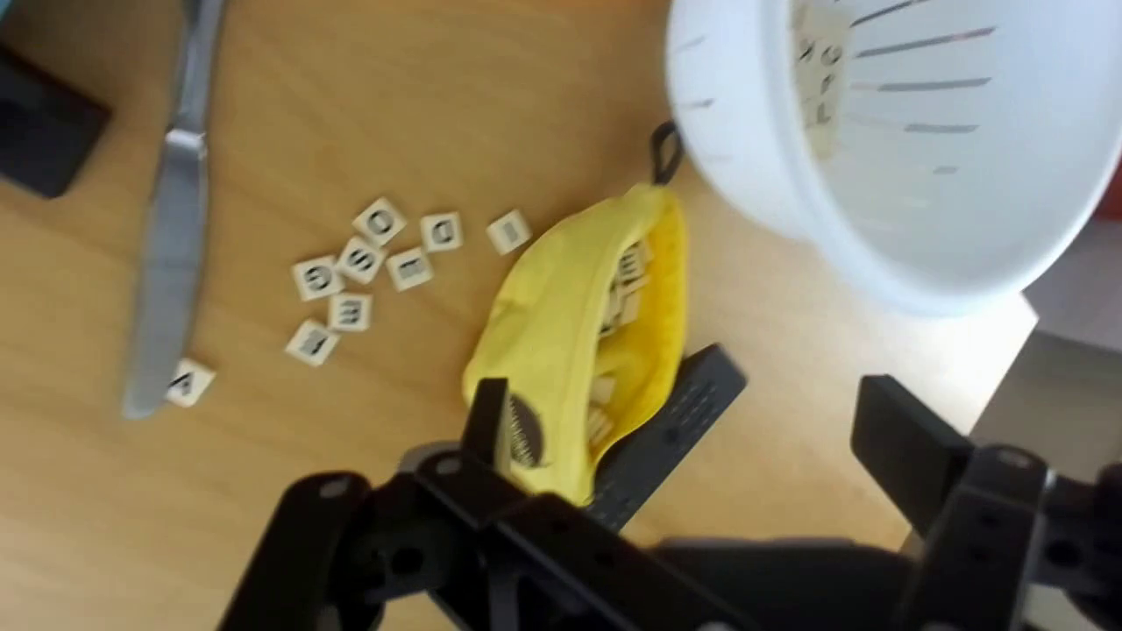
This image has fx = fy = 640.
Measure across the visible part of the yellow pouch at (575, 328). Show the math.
True size ≈ 11.7 cm
Opposite edges: (496, 295), (676, 372)
Size in pixels = √((676 - 496)² + (372 - 295)²) = 196 px
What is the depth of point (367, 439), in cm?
34.7
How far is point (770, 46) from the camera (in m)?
0.233
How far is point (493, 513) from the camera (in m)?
0.097
